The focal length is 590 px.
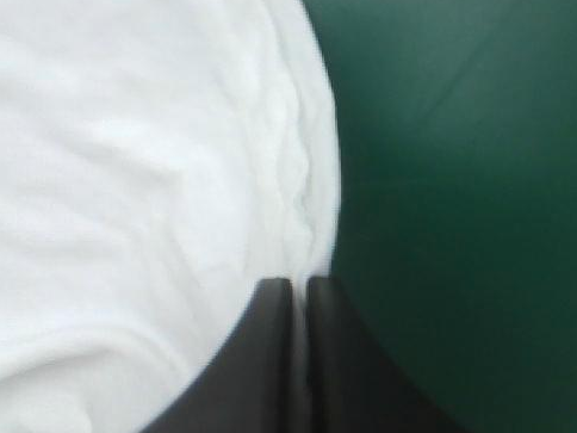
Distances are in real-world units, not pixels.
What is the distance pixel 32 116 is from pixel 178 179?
4.4cm

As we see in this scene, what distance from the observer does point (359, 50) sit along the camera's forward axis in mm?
142

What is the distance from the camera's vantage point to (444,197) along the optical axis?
155mm

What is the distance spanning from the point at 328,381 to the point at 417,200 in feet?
0.274

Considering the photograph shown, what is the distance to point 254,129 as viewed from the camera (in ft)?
0.507

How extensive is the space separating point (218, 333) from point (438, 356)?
62mm

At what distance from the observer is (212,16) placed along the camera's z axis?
0.150m

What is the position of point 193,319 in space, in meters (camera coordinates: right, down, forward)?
(-0.027, 0.029, 0.171)

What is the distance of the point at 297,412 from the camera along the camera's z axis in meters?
0.108

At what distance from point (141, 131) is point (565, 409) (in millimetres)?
143

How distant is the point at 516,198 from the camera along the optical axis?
0.504ft

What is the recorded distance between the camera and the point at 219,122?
157mm

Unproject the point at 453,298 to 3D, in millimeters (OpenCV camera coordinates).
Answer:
(46, 23, 165)

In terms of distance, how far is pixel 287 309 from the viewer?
0.103 meters

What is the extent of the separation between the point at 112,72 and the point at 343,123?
0.211 ft

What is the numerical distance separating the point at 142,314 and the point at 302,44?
0.090m

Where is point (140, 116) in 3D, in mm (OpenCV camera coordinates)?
(-41, -28, 161)

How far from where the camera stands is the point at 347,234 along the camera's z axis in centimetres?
16.1
